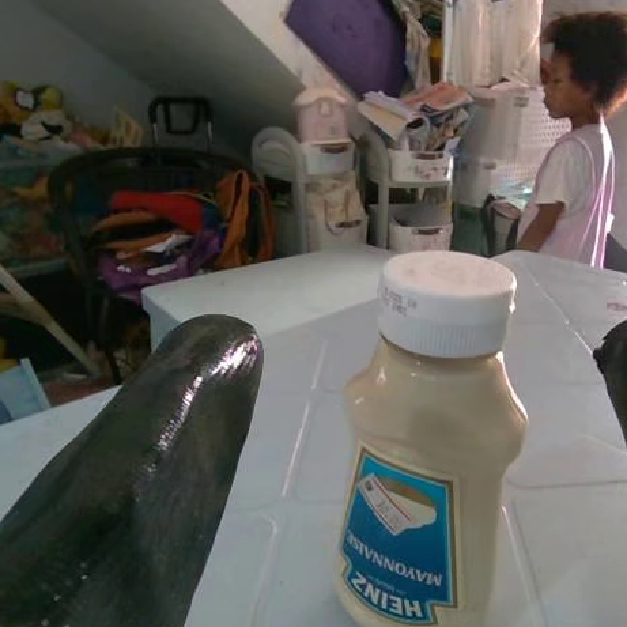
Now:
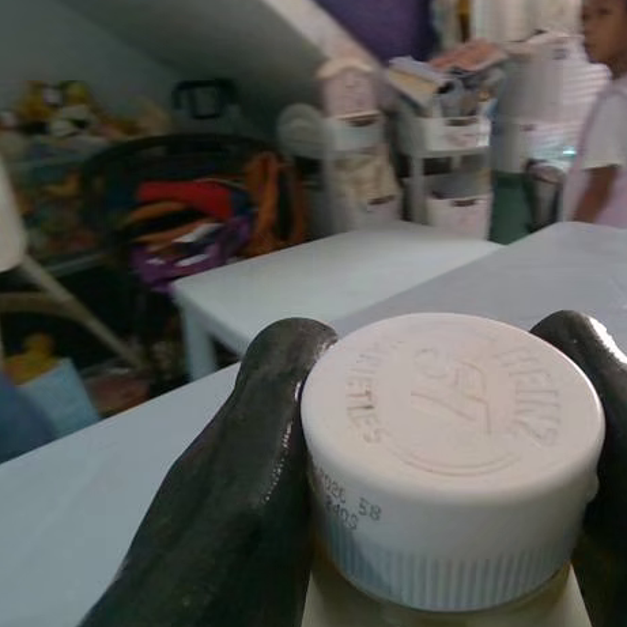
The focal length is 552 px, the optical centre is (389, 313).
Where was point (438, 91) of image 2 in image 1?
[408, 126]
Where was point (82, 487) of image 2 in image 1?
hidden
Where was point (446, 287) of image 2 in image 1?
hidden
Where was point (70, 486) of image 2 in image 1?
hidden
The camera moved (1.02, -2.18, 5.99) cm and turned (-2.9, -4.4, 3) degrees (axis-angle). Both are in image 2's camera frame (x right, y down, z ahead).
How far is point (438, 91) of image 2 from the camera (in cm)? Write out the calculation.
In image 1: (408, 126)
Lens distortion: small
Without the rotation = (408, 126) rotated by (2.9, 4.4, -3) degrees = (441, 91)
Disparity in x = 441 - 438 = 3 px, too small to triangulate
Depth ≈ 140.4 cm
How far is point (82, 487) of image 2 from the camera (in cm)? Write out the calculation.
In image 1: hidden, so can't triangulate
Depth ≈ 24.7 cm
